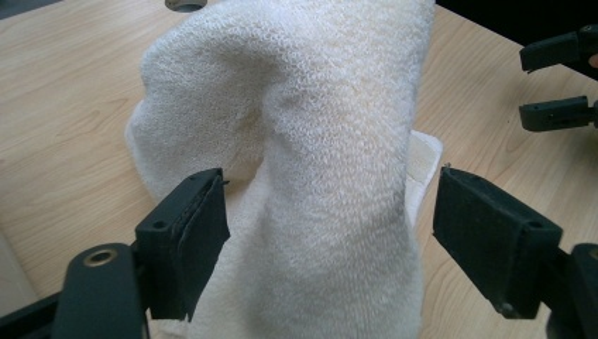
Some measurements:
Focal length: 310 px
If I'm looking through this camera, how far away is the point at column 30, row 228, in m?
About 0.204 metres.
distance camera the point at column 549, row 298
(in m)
About 0.066 metres.
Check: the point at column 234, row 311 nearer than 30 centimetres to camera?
Yes.
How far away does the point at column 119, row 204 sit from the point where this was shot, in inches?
About 8.6 inches.
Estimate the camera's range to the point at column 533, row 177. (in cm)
About 25.6 centimetres.
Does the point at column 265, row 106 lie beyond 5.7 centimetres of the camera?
Yes.
